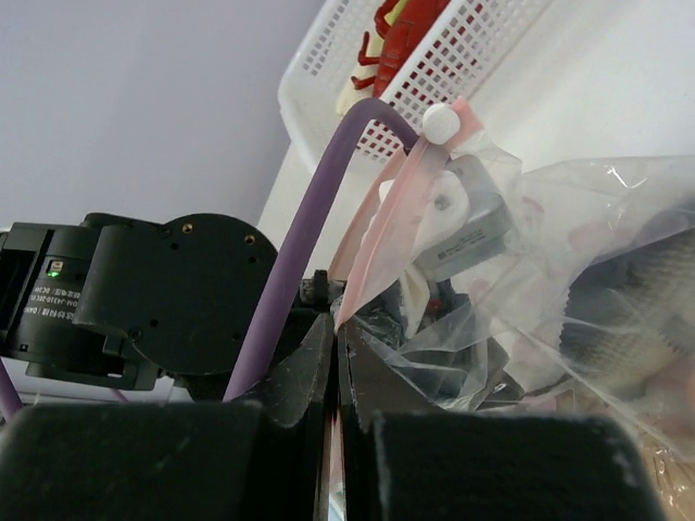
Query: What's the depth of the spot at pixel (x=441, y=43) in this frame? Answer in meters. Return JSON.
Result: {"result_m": 0.363}
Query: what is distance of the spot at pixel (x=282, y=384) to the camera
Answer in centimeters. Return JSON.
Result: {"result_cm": 8.5}
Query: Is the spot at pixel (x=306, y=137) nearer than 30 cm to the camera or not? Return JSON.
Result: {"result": false}
